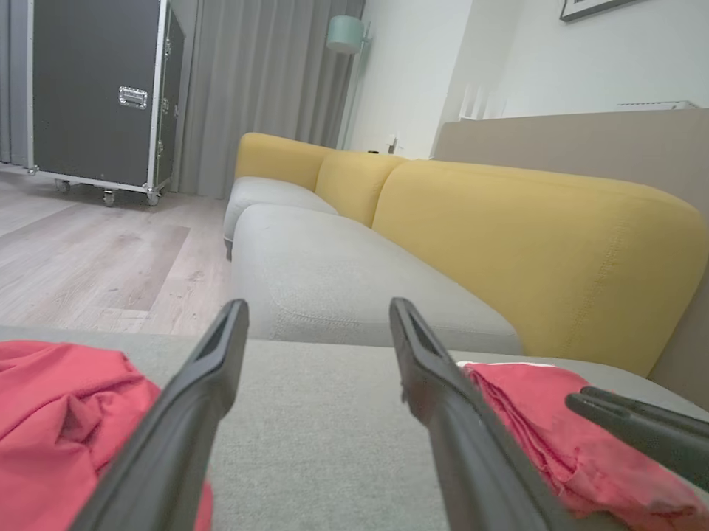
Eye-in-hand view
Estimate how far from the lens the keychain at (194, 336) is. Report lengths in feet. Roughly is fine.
I'd need a view that shows the keychain, and this one doesn't.
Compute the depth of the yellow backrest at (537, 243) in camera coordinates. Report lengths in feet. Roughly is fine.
3 feet
